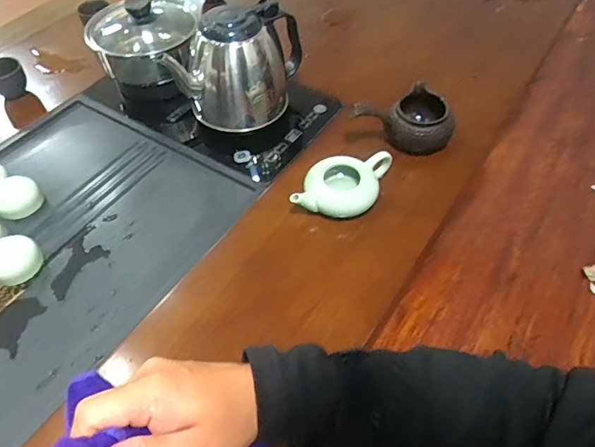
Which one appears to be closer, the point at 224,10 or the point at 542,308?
the point at 224,10

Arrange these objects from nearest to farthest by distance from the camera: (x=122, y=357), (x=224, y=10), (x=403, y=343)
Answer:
(x=122, y=357) < (x=224, y=10) < (x=403, y=343)

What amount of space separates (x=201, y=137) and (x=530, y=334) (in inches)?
39.72

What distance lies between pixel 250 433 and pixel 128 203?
39.9cm

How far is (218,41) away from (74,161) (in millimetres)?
261

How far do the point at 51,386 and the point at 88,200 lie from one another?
0.24 meters

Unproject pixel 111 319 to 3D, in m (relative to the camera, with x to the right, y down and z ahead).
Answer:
(-0.200, 0.104, 0.515)

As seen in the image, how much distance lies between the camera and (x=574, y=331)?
121.3 cm

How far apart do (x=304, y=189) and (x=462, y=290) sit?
0.85 meters

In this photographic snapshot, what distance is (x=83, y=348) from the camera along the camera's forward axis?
49.4cm

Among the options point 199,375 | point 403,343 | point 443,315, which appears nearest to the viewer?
point 199,375

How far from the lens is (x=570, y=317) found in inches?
47.97

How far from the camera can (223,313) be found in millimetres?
507

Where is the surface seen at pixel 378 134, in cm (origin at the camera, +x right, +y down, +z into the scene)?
(10.8, -12.0, 63.5)

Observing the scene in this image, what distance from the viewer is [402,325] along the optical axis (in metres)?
1.18

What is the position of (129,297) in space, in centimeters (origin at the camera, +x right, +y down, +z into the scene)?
(-18.7, 8.2, 53.2)

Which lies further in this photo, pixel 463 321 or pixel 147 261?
pixel 463 321

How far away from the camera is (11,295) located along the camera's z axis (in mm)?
539

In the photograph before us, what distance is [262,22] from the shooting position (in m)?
0.60

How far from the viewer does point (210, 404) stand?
289 mm

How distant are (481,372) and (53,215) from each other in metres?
0.53

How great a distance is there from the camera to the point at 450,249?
140.5 centimetres

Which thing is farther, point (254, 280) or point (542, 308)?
point (542, 308)
